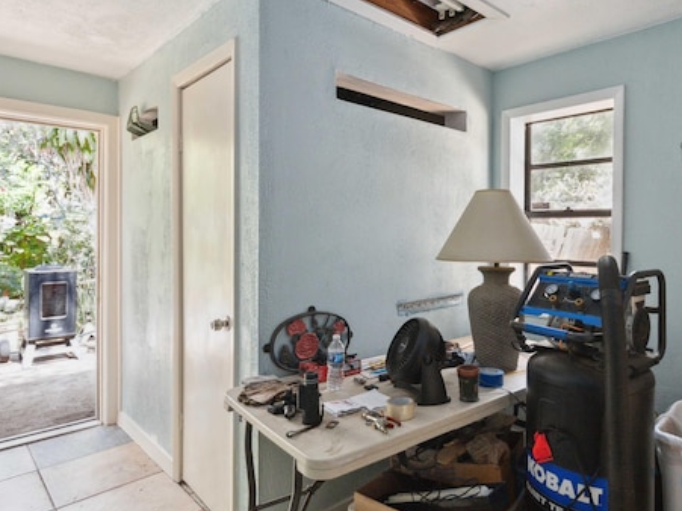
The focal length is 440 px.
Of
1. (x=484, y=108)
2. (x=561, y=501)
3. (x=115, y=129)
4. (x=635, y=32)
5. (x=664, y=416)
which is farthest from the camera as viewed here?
(x=115, y=129)

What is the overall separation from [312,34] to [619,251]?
1.97 metres

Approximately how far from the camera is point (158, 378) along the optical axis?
112 inches

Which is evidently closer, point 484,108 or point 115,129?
point 484,108

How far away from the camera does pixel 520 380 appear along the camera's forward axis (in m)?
1.87

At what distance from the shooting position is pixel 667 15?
2.02 m

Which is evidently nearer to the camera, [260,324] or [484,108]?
[260,324]

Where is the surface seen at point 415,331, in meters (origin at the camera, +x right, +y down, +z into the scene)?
(0.29, 0.29, 1.67)

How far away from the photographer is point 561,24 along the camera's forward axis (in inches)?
86.8

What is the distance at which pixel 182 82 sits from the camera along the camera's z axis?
2455mm

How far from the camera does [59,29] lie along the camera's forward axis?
2.57 m

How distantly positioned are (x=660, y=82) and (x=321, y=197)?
1862 millimetres

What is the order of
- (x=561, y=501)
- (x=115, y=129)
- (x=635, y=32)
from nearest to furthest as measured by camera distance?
(x=561, y=501), (x=635, y=32), (x=115, y=129)

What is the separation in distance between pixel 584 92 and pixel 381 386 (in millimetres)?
2038

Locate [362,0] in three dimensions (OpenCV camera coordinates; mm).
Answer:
(109, -1201, 2055)

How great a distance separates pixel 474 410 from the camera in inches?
61.8

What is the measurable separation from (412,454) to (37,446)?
8.78ft

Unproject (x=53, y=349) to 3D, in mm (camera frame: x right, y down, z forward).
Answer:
(-3317, 1101, 5649)

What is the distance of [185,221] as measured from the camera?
2.54 meters

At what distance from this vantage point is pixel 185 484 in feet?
8.55

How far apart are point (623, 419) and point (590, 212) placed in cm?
172

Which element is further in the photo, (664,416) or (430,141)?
(430,141)

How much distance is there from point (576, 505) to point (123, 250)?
3.18m
